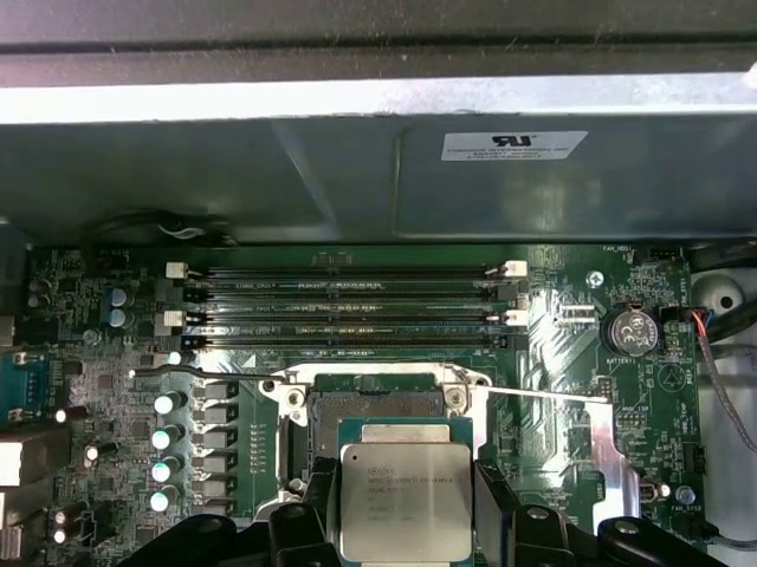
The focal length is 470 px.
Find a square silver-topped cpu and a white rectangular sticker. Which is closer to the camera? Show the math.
Square silver-topped cpu: at (407, 501), depth ≈ 14.4 cm
White rectangular sticker: at (515, 147), depth ≈ 10.5 cm
Depths: 10.5 < 14.4
Answer: white rectangular sticker
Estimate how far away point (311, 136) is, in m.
0.102
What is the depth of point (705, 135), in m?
0.097
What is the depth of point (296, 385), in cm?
20.4
